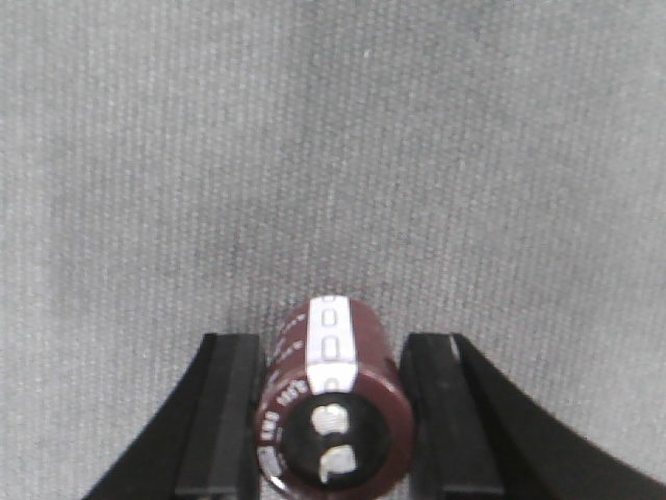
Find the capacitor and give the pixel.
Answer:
(335, 400)

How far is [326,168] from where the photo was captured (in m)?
0.124

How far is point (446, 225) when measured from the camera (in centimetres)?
12.7

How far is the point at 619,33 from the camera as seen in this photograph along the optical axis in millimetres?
120

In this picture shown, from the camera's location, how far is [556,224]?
12.8 centimetres

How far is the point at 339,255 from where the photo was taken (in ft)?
0.419

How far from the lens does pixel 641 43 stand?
0.396 feet

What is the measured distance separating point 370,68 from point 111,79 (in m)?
0.059

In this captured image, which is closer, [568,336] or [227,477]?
[227,477]

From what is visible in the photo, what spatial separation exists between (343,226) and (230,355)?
1.68 inches

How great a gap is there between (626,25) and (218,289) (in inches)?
4.52

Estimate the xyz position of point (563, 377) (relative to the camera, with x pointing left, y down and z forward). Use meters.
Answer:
(-0.060, 0.038, 0.135)

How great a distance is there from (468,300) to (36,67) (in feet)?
0.380

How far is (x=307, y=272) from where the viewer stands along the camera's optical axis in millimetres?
128

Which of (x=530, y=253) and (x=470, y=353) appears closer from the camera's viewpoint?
(x=470, y=353)

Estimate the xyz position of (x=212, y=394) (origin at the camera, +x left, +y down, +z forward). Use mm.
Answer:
(21, 28, 90)

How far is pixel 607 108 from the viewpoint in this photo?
123 mm
